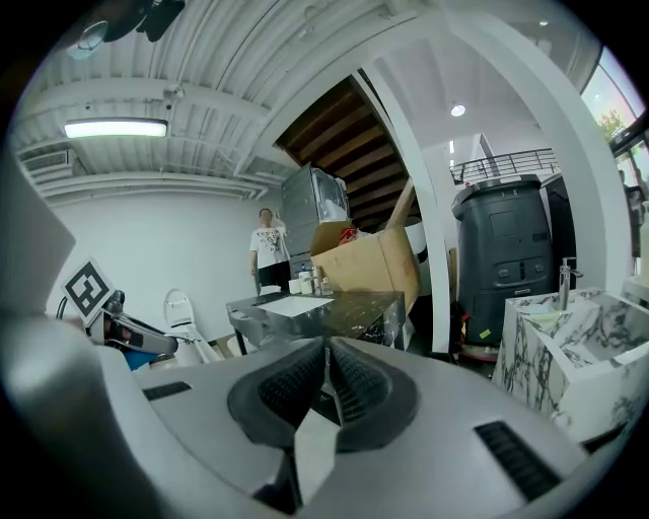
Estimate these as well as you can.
Give the depth of the spot at x=290, y=315 relative to the camera.
(A) 1.1 m
(B) 0.6 m
(C) 0.3 m
(D) 2.1 m
(B) 0.6 m
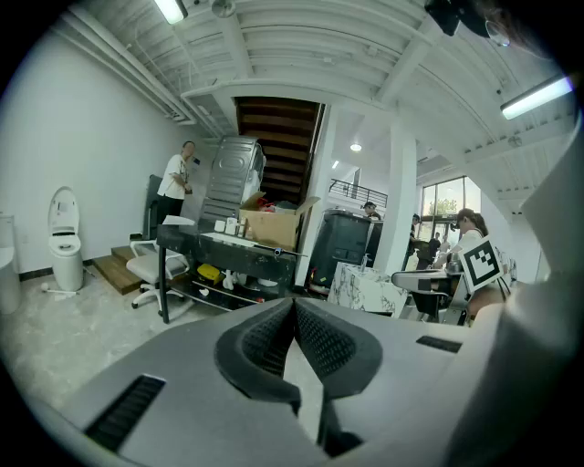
Give the depth of the spot at x=391, y=150 relative to the camera.
(A) 1.4 m
(B) 2.2 m
(A) 1.4 m
